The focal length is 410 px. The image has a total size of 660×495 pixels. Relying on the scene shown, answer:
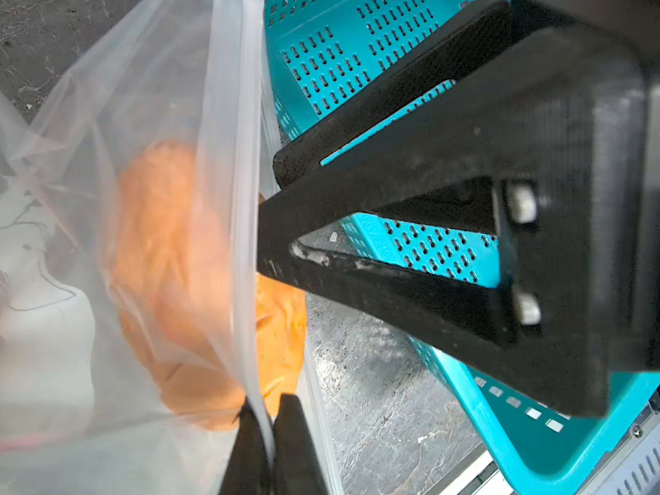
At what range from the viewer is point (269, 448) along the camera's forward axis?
0.274ft

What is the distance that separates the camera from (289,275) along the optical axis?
0.11 meters

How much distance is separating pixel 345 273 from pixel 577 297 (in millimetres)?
47

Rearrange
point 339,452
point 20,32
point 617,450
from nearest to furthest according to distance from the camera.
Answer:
point 20,32, point 339,452, point 617,450

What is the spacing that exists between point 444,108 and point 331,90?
264mm

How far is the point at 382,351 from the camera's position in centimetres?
34.5

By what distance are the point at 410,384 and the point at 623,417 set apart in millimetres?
130

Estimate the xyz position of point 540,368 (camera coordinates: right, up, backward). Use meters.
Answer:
(0.042, -0.022, -0.095)

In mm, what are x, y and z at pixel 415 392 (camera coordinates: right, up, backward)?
(64, -104, -356)

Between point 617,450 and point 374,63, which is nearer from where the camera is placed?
point 374,63

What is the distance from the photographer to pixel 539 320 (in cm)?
8.9

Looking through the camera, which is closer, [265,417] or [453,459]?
[265,417]

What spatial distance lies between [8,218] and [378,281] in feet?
0.82

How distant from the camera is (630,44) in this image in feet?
0.22

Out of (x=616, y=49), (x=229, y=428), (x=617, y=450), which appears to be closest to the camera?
(x=616, y=49)

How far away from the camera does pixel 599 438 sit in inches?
10.91

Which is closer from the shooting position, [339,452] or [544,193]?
[544,193]

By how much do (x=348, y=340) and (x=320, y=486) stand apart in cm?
26.0

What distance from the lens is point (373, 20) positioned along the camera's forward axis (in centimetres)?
33.9

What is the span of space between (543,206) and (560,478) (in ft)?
0.80

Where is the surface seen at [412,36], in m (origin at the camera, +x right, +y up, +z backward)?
(0.070, 0.173, -0.354)

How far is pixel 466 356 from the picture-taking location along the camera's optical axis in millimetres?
104

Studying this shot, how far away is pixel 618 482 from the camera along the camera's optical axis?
17.14 inches
